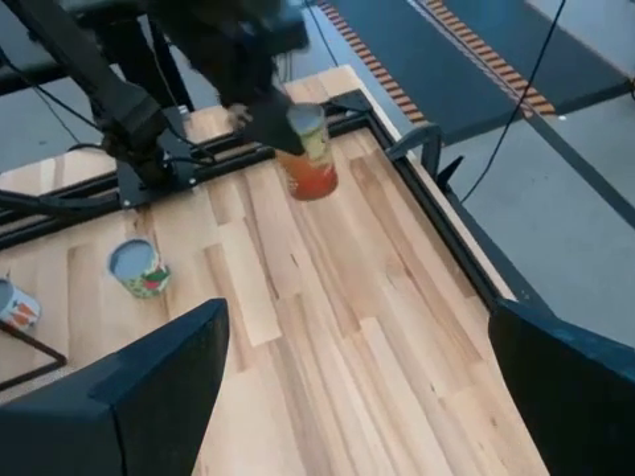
the surface at (389, 49) to the surface at (517, 220) straight line (m): 1.24
the surface at (35, 165) to the surface at (588, 286) straight line (m): 1.60
the surface at (553, 277) to the surface at (98, 150) straight line (m): 1.42
the surface at (389, 49) z distance from camera (m): 2.32
the surface at (35, 165)-the surface at (517, 220) closer to camera: surface at (35, 165)
the surface at (98, 150) or the surface at (390, 419) nearer camera: surface at (390, 419)
the surface at (553, 277) depth (m): 1.47
depth to the surface at (588, 286) (m): 1.44
